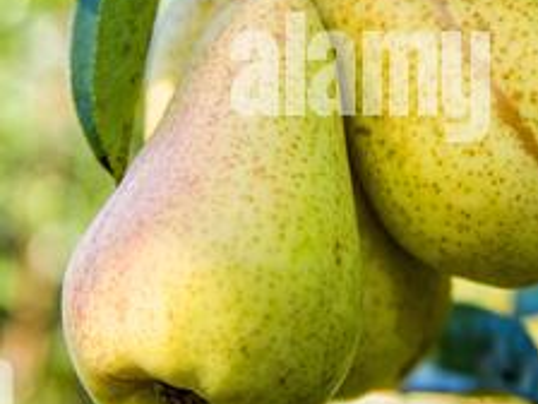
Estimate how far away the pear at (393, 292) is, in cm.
57.2
